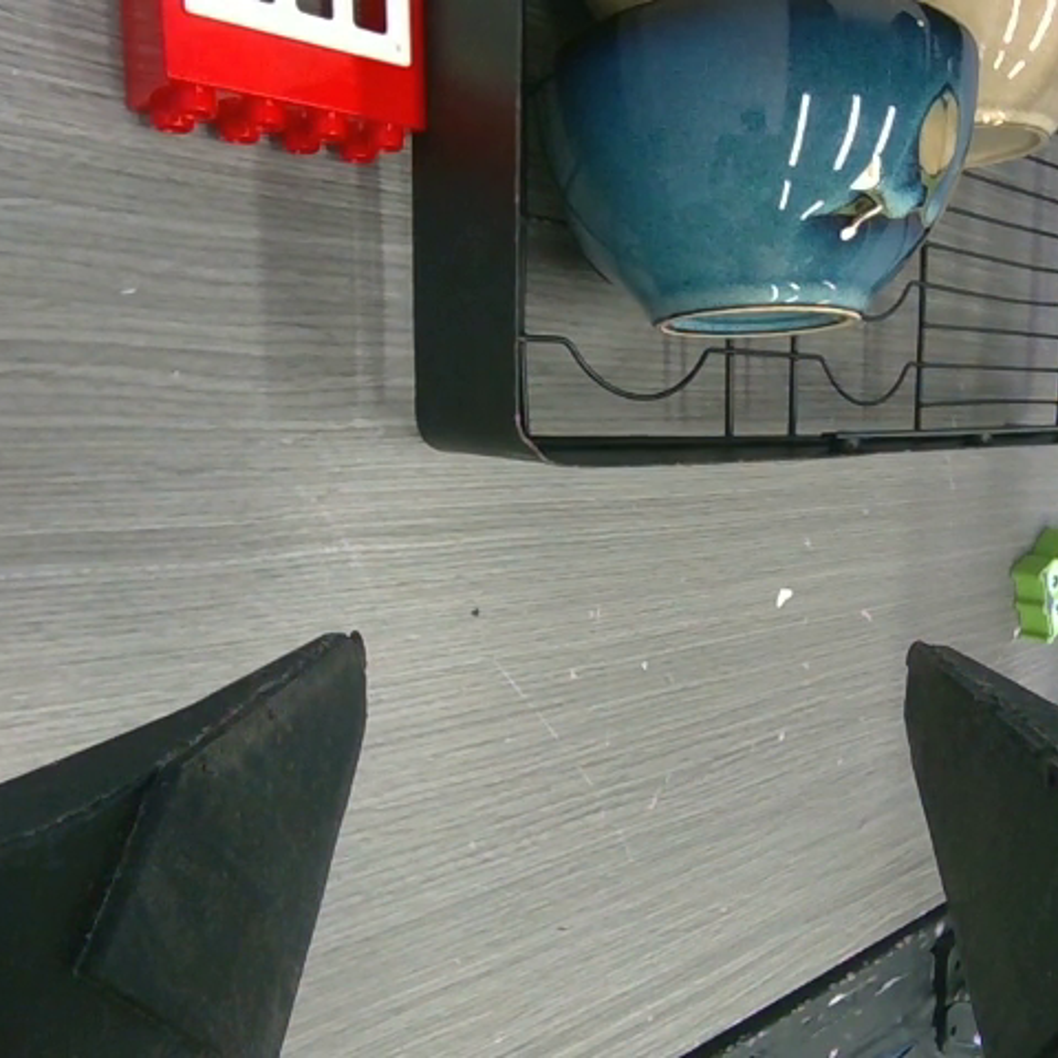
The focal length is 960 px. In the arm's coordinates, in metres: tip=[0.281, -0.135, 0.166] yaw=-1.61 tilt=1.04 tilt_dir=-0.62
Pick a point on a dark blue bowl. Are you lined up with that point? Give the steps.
Dark blue bowl: pixel (754, 120)
Going straight down, the gripper lands at: (256, 570)
Gap right in the image ≈ 0.075 m
Gap up in the image ≈ 0.109 m
Image right, in the arm's axes = (cos(yaw), sin(yaw)) = (cos(-1.61), sin(-1.61)) = (-0.039, -0.999)
Image up, in the arm's axes = (-sin(yaw), cos(yaw)) = (0.999, -0.039)
Move = gap right × image right + gap up × image up = 0.075 × (-0.039, -0.999) + 0.109 × (0.999, -0.039) = (0.106, -0.079) m
New position = tip + move = (0.281, -0.135) + (0.106, -0.079) = (0.387, -0.214) m
Distance to move = √(0.106² + (-0.079)²) = 0.132 m
Lined up (within 0.02 m)? 0.132 ≥ 0.02, so no
